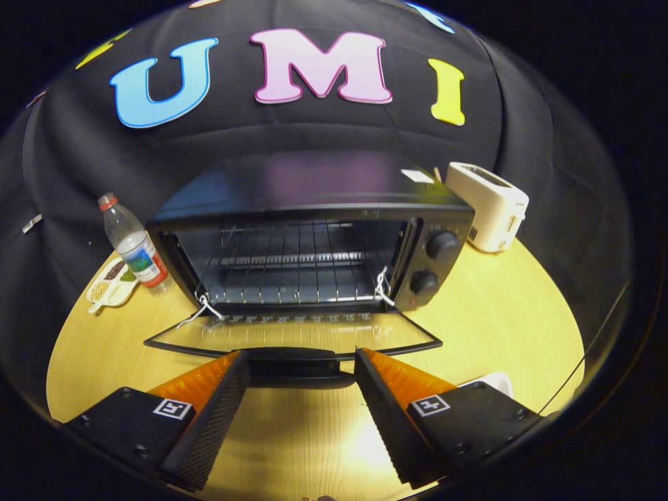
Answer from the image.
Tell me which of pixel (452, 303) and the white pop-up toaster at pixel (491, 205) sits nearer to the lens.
pixel (452, 303)
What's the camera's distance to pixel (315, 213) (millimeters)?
179
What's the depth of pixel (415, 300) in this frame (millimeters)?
283
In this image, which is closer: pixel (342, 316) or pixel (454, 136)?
pixel (342, 316)
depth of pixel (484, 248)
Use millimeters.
438
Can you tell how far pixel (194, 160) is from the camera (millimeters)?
484
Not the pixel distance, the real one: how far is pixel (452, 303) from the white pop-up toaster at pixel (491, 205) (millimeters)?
268
